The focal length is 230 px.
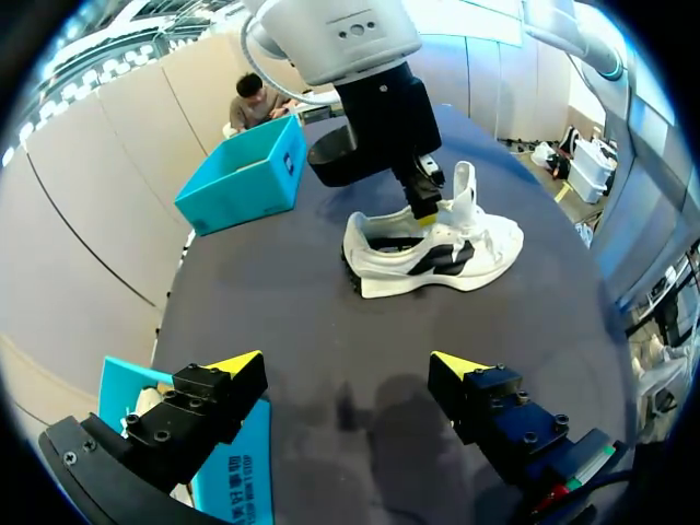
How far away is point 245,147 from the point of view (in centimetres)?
70.0

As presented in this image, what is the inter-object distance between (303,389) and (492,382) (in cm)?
27.7

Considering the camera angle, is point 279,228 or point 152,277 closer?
point 279,228

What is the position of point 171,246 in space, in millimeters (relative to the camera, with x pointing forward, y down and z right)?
(1566, -186, -1524)

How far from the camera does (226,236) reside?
52.6 centimetres

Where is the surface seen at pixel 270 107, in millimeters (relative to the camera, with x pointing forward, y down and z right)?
(1578, -1396, -671)

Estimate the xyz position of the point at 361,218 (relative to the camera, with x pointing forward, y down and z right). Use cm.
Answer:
(29.9, -6.6, 1.8)

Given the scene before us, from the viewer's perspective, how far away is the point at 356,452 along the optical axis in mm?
220

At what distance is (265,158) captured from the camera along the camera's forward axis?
750 mm

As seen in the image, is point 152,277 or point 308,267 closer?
point 308,267

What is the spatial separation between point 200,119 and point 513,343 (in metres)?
2.78

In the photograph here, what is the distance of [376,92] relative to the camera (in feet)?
0.41

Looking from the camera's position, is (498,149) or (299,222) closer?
(299,222)

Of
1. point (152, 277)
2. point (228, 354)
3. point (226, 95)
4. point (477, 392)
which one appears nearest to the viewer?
point (477, 392)

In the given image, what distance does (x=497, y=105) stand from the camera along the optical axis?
1.51 meters

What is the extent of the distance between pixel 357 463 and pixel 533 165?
8.777ft

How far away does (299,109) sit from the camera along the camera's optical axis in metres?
1.52

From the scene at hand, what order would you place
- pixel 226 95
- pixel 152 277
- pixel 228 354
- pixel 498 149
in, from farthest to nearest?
pixel 226 95, pixel 152 277, pixel 498 149, pixel 228 354

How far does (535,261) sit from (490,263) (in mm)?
127

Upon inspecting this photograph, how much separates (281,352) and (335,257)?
186 mm

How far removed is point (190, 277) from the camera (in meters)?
0.47

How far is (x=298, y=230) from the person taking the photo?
18.63 inches

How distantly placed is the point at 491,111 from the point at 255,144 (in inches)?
90.14
